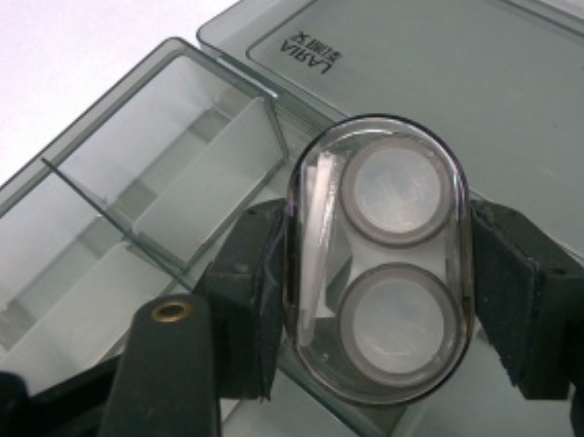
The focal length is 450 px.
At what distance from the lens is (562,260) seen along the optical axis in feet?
0.223

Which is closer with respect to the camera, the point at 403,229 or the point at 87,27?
the point at 403,229

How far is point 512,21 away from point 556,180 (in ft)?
0.271

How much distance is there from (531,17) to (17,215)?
0.224 metres

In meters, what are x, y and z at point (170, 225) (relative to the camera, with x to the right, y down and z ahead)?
(-0.040, 0.002, 0.156)

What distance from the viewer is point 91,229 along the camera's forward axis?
192 mm

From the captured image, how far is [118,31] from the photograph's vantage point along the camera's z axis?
0.777 ft

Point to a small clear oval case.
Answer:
(378, 260)

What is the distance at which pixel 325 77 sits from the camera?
19.5 centimetres

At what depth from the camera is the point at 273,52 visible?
0.668 ft

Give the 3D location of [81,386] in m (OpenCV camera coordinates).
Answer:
(-0.029, 0.023, 0.065)

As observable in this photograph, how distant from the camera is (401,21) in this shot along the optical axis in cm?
20.4

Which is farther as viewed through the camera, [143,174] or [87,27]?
[87,27]

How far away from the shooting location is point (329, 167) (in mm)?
88

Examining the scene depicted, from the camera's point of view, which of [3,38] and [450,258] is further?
[3,38]

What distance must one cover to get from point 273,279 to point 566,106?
0.159 m

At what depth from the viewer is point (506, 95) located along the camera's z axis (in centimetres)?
17.9

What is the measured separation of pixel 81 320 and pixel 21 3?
20.3 cm
